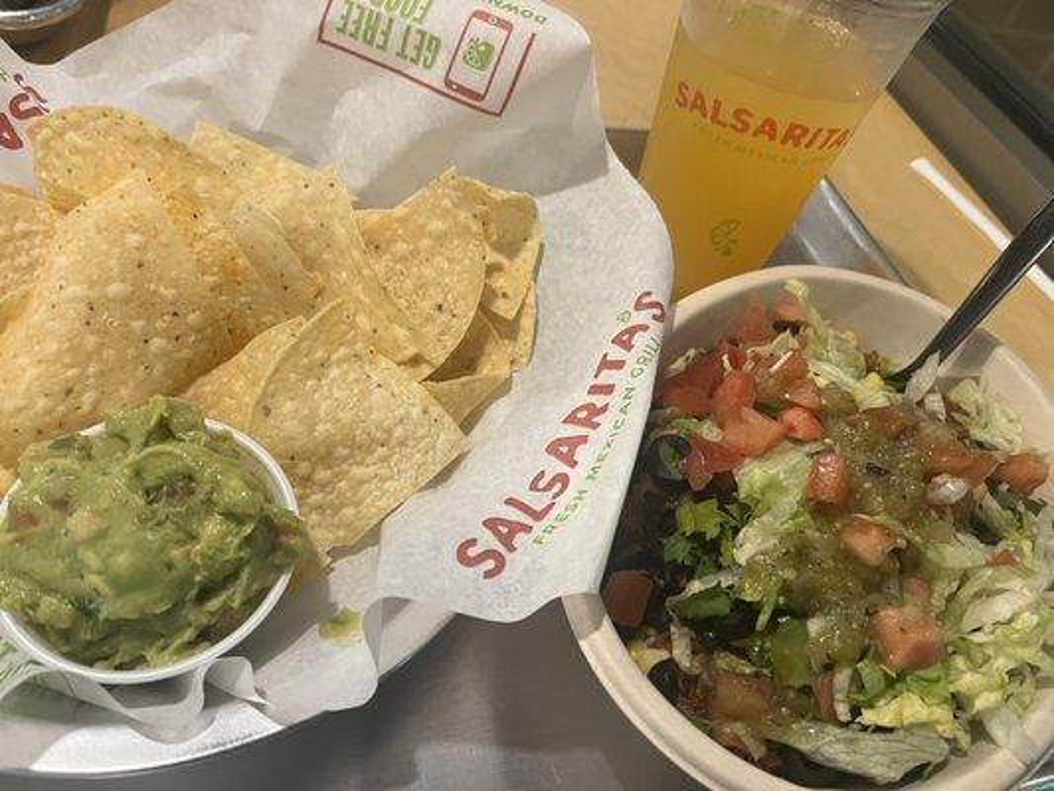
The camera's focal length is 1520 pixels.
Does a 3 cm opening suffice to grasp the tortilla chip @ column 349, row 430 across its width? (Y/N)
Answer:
N
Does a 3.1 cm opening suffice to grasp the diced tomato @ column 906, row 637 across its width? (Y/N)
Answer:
Y
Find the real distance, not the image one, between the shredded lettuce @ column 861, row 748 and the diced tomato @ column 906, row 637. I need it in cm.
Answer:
3.2 cm
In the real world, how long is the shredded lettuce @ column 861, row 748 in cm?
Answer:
5.0 cm, roughly.
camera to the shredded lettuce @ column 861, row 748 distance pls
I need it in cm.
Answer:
Estimated at 41.0 cm.
